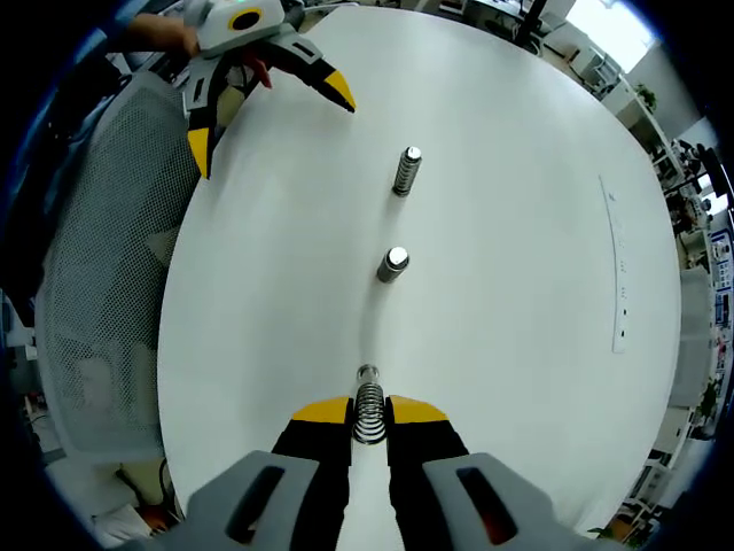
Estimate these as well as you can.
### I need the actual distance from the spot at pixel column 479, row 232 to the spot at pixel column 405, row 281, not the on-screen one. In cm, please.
9.0

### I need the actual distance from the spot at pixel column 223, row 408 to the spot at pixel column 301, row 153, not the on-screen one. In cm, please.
26.2

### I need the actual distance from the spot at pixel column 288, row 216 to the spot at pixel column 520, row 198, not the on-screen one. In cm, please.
24.4

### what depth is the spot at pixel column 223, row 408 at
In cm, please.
17.5

